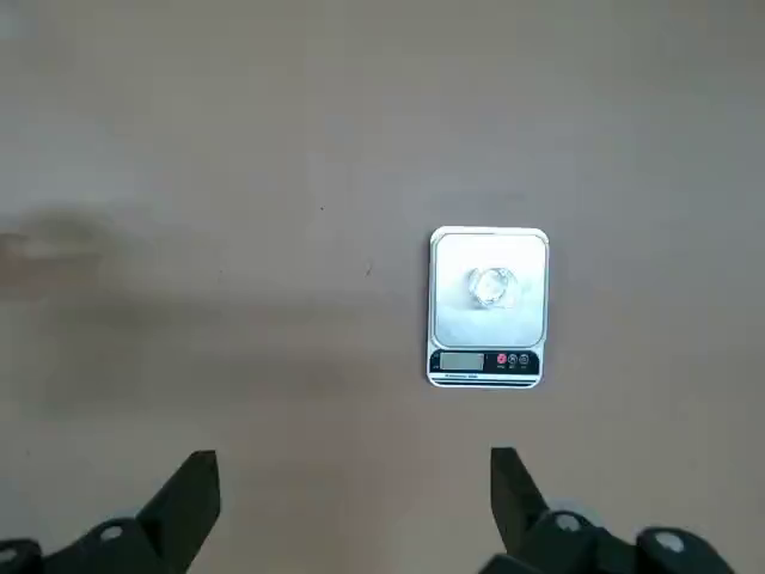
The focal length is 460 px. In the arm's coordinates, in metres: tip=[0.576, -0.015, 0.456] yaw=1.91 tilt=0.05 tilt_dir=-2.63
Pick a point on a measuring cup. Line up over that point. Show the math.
Measuring cup: at (491, 287)
Going straight down, the gripper lands at: (382, 309)
Error right in the image: about 0.134 m
Error up in the image: about 0.029 m
Image right, in the arm's axes = (cos(yaw), sin(yaw)) = (cos(1.91), sin(1.91)) = (-0.333, 0.943)
Image up, in the arm's axes = (-sin(yaw), cos(yaw)) = (-0.943, -0.333)
Move = error right * image right + error up * image up = 0.134 * (-0.333, 0.943) + 0.029 * (-0.943, -0.333) = (-0.072, 0.117) m
New position = tip + move = (0.576, -0.015) + (-0.072, 0.117) = (0.504, 0.102) m
Distance to move = sqrt((-0.072)^2 + 0.117^2) = 0.137 m
Lined up before moving (within 0.02 m)? 0.137 >= 0.02, so no
